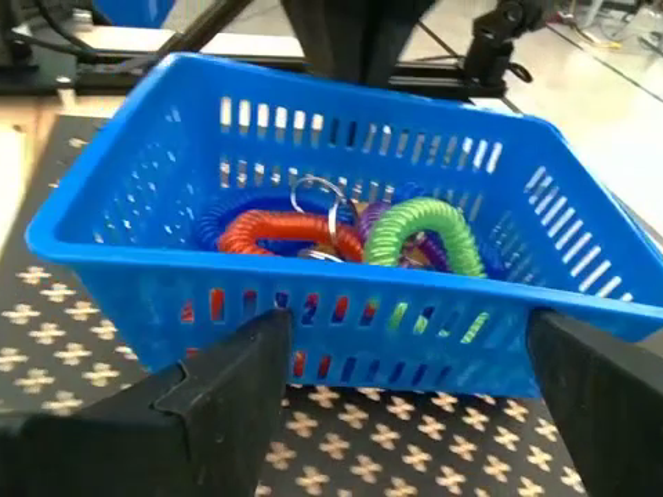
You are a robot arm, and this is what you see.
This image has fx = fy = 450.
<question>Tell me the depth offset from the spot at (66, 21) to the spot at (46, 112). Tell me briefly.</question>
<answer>Depth difference is -12.3cm.</answer>
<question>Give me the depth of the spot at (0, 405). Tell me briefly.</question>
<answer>12.7cm.</answer>
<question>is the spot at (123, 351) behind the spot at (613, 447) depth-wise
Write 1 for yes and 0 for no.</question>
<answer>1</answer>
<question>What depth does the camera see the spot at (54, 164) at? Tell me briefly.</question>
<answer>Somewhere near 20.1cm.</answer>
